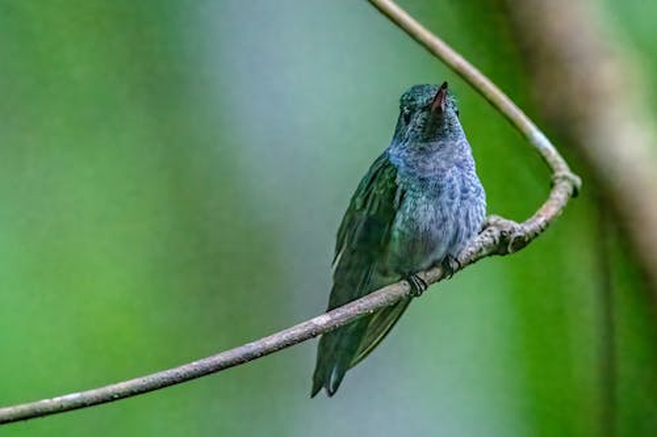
(1) Need depth of the hummingbird from the camera.
1) 24 in
2) 15 in
3) 40 in
Solution: 2
(2) Does a 2 in opening suffice to grasp the hummingbird across its width?
1) Yes
2) No
Solution: 1
